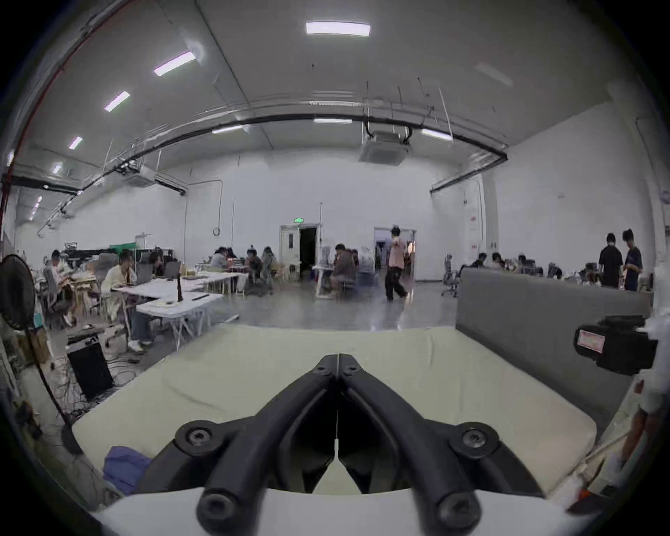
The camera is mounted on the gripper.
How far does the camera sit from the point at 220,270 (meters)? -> roughly 4.399 meters
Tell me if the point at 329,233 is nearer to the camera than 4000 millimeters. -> no
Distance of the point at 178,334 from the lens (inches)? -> roughly 46.2 inches
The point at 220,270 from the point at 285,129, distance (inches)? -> roughly 198.2 inches
